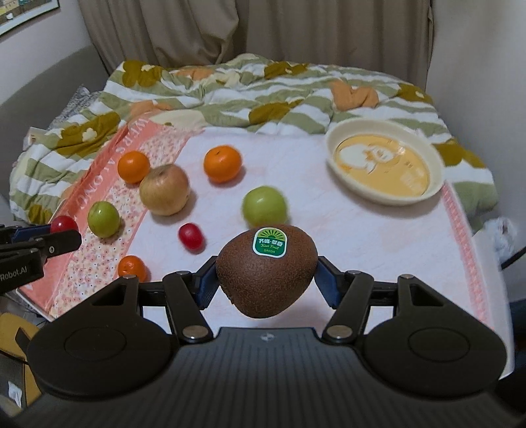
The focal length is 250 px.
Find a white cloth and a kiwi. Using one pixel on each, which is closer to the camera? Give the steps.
White cloth: pixel (362, 237), depth ~ 28.6 cm
Kiwi: pixel (266, 273), depth ~ 11.3 cm
Depths: 11.3 < 28.6
Closer: kiwi
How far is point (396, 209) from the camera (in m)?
0.307
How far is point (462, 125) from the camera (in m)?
0.800
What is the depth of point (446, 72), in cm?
83.9
